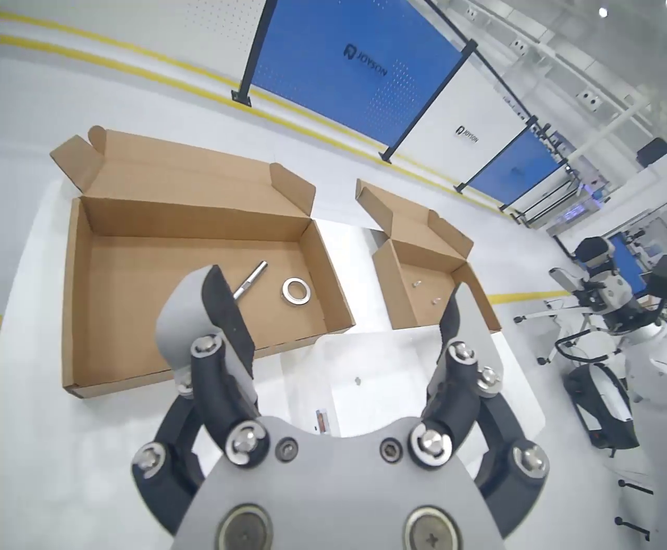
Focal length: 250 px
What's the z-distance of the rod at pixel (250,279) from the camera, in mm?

408 mm

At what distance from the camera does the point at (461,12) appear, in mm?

2839 mm

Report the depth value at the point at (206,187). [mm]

439 mm

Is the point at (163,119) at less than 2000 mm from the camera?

Yes

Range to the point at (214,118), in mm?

1452 mm

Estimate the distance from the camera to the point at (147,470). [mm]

67 mm

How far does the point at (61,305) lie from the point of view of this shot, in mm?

272 mm

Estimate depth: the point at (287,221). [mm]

459 mm

